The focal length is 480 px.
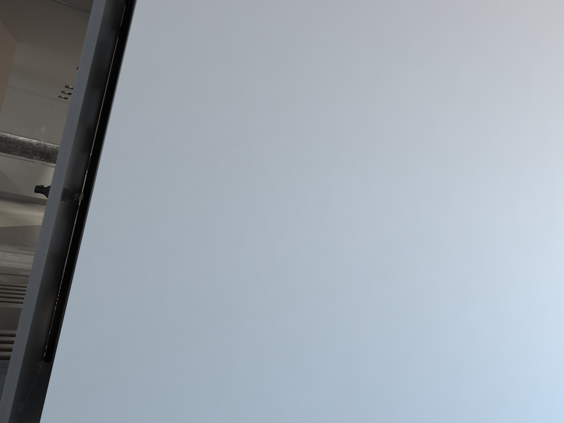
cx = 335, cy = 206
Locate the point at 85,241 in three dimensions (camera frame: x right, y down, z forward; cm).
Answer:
(-68, 10, 132)

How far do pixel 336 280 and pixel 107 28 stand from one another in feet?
4.90

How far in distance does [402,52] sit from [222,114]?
0.67 meters

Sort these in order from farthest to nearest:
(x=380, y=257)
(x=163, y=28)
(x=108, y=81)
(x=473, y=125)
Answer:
(x=108, y=81), (x=473, y=125), (x=380, y=257), (x=163, y=28)

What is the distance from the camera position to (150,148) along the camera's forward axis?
4.52 ft

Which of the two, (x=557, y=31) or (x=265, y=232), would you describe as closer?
(x=265, y=232)

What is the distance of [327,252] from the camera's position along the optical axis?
162 centimetres

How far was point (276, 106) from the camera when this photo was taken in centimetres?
152

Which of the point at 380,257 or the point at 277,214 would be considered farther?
the point at 380,257

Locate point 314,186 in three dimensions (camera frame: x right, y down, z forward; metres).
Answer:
(-0.07, -0.06, 1.59)

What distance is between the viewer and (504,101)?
74.5 inches

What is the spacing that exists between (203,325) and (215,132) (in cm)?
58

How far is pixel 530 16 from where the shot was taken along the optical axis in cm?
192

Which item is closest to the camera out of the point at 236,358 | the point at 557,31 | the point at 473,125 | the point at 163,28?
the point at 163,28

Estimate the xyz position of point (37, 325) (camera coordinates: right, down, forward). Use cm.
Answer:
(-124, 50, 202)

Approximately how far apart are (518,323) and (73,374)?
1.61 m

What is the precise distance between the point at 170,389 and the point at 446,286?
102 cm

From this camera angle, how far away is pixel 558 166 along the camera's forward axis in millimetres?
2032

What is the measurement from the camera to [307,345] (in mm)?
1612

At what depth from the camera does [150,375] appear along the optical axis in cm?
141

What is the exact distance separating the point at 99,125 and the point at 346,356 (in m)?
1.93

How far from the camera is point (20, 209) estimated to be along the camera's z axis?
380 inches

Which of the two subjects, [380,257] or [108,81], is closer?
[380,257]
